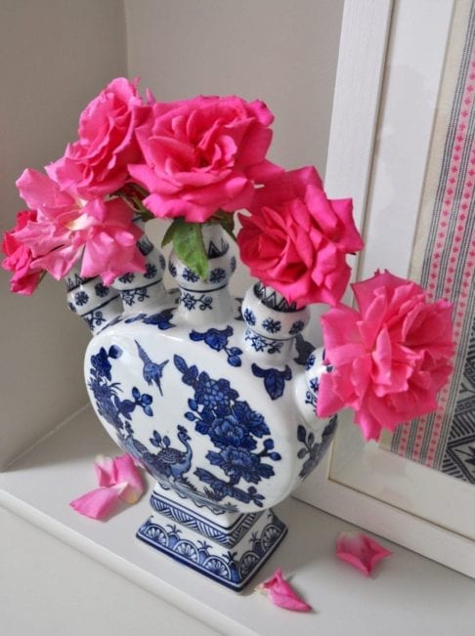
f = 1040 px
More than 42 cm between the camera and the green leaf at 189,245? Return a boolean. True
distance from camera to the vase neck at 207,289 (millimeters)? The camera is 603 mm from the vase neck at 207,289.
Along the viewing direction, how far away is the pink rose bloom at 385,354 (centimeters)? 52.2 cm.
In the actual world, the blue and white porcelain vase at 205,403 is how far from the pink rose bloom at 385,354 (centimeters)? About 13.2 cm.
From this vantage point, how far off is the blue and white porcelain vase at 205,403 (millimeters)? I'd say 609 mm.
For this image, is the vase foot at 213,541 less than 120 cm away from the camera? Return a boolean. True
